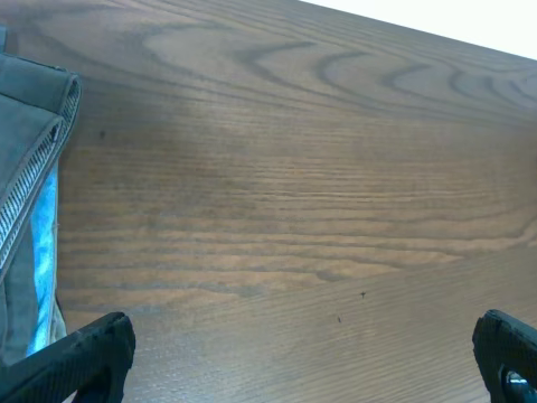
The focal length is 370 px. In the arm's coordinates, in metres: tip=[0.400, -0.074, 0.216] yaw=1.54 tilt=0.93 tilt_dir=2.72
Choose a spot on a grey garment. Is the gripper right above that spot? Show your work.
Grey garment: pixel (10, 95)
Spot straight below the gripper: (171, 339)
Offset right in the image ~ -0.129 m
Offset up in the image ~ 0.142 m
Image right, in the arm's axes = (cos(yaw), sin(yaw)) = (cos(1.54), sin(1.54)) = (0.031, 1.000)
Image up, in the arm's axes = (-sin(yaw), cos(yaw)) = (-1.000, 0.031)
Move = offset right * image right + offset up * image up = -0.129 * (0.031, 1.000) + 0.142 * (-1.000, 0.031) = (-0.146, -0.125) m
New position = tip + move = (0.400, -0.074) + (-0.146, -0.125) = (0.254, -0.199) m
Length of the move = sqrt((-0.146)**2 + (-0.125)**2) = 0.192 m
Lined up (within 0.02 m)? 0.192 >= 0.02, so no
